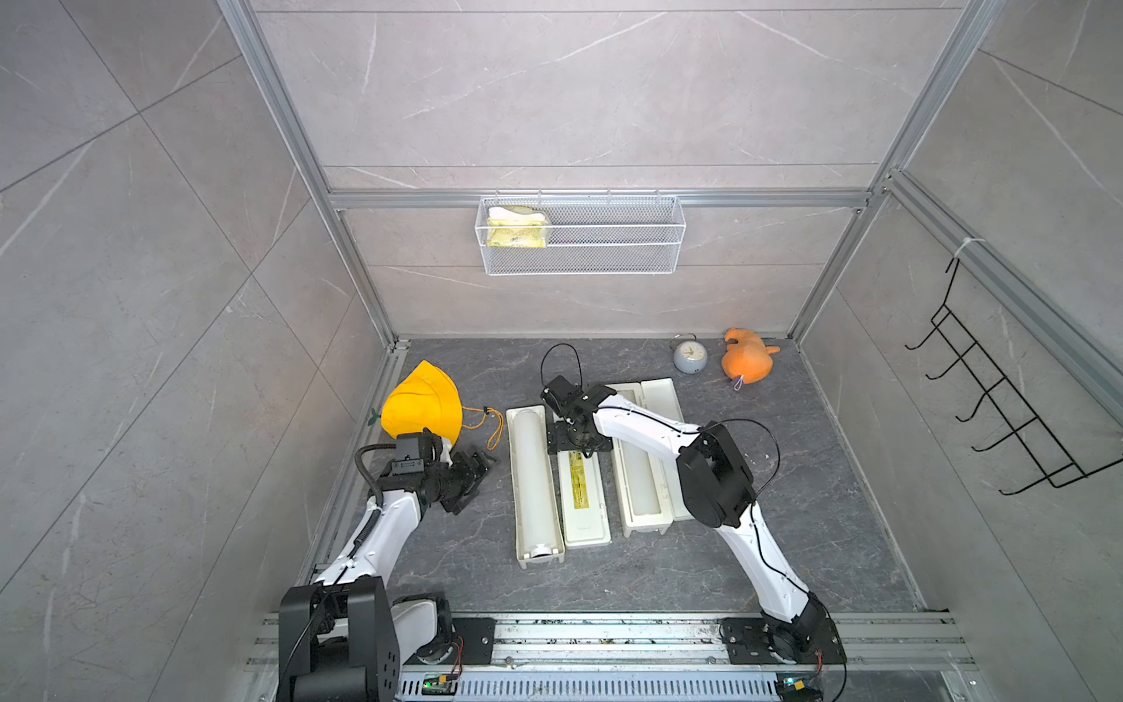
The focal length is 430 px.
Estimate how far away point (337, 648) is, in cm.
43.5
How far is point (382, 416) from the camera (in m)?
1.029
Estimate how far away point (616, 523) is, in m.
0.888
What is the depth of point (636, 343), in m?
1.220
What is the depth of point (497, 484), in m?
0.946
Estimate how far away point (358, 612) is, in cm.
41.5
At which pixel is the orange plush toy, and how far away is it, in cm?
(748, 358), 107.7 cm
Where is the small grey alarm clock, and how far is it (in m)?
(689, 355), 1.132 m
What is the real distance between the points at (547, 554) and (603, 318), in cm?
66.0
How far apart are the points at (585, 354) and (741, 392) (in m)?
0.424
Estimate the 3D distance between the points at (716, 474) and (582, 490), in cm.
35.2
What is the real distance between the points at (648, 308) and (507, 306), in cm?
39.3
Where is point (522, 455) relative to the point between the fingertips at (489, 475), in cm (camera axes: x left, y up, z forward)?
-6.3, 3.2, 5.2
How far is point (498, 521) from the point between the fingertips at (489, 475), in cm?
10.4
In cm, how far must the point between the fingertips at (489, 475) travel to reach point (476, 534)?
12.5
